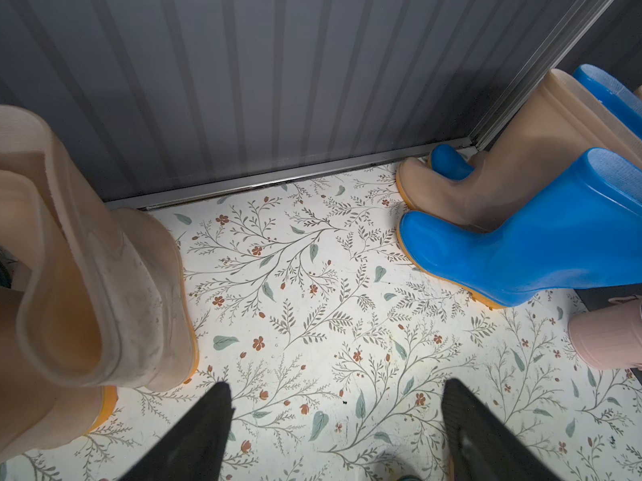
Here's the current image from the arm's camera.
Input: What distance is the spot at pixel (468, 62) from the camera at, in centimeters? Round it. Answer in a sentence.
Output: The spot at pixel (468, 62) appears at a camera distance of 47 cm.
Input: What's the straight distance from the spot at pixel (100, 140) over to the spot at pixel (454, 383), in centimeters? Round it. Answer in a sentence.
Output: The spot at pixel (100, 140) and the spot at pixel (454, 383) sit about 46 cm from each other.
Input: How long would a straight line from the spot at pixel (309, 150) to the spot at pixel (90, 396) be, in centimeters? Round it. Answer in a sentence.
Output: The 3D distance between the spot at pixel (309, 150) and the spot at pixel (90, 396) comes to 44 cm.
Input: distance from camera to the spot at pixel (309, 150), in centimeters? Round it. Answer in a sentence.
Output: The z-distance from the camera to the spot at pixel (309, 150) is 52 cm.
